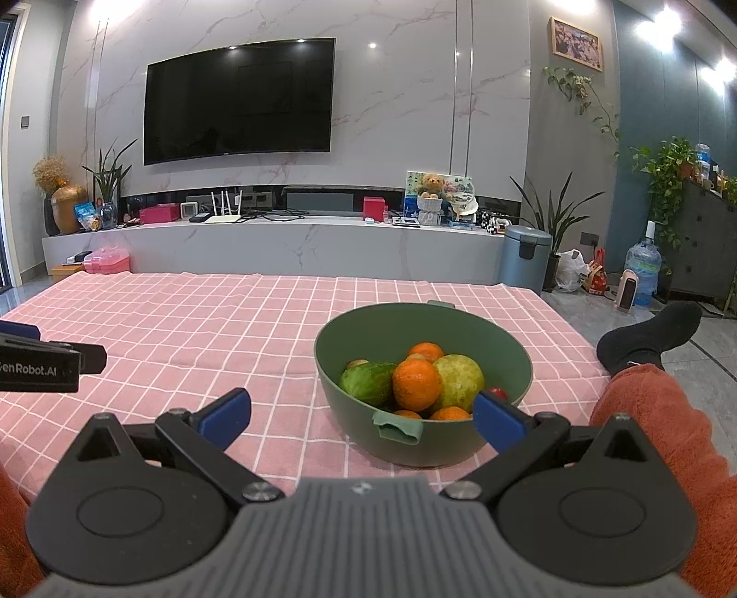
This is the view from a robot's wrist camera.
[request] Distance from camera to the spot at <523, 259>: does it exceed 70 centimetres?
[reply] yes
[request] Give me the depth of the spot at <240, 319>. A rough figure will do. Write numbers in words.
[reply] fifty-two centimetres
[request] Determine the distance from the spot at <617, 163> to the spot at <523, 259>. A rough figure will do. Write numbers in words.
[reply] one hundred thirty-five centimetres
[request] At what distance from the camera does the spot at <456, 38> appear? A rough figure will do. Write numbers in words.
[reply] one hundred fifty-two centimetres
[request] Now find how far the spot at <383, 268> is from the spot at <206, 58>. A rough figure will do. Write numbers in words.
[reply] one hundred sixty-nine centimetres
